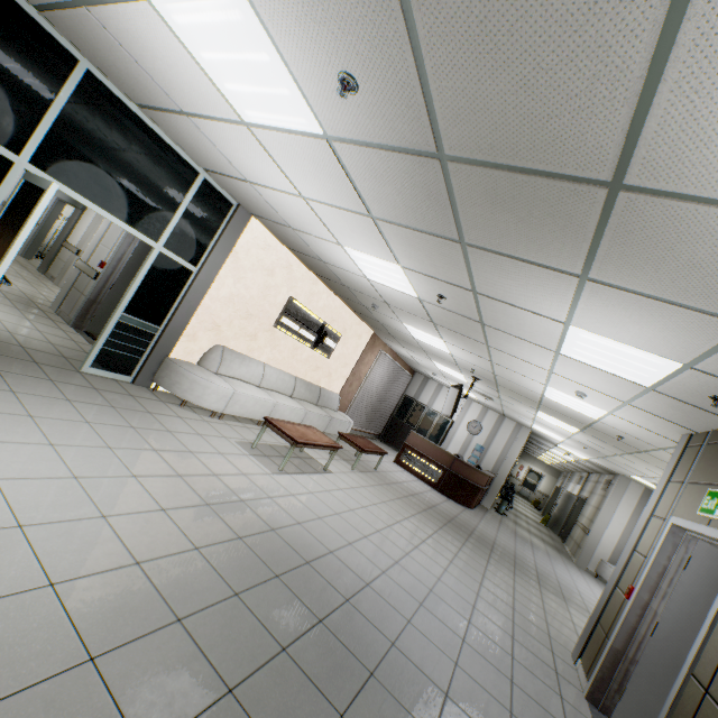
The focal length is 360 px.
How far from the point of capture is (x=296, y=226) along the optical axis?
5.25 m

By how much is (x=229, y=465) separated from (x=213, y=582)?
85.4 inches

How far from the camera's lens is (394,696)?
248 cm

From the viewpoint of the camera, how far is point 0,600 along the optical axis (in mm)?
1736

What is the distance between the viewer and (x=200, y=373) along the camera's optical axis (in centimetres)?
579

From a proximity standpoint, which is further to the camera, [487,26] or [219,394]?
[219,394]

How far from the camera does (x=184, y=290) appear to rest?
566cm

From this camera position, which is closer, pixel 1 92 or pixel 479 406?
pixel 1 92

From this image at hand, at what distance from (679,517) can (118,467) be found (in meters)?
5.70

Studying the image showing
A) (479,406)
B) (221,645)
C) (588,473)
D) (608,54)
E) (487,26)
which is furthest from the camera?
(588,473)

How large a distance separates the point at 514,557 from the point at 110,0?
34.5 ft

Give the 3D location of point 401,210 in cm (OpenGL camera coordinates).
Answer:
(38, 134, -323)

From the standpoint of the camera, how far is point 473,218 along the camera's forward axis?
9.04 ft

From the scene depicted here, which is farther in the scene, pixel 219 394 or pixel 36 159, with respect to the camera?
pixel 219 394

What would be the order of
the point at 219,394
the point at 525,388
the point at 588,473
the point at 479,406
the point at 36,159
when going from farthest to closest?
the point at 588,473 → the point at 479,406 → the point at 525,388 → the point at 219,394 → the point at 36,159

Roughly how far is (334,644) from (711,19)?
373 centimetres

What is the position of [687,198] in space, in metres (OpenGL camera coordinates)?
(1.57, 0.77, -1.72)

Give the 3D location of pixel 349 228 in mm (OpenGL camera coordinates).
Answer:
(-113, 1553, -4266)

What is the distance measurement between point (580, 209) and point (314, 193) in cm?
266

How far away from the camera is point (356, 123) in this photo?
96.6 inches

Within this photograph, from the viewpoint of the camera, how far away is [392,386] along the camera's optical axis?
1385 centimetres

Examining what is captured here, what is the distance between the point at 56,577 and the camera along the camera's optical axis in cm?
200

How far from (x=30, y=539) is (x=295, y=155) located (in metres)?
3.45
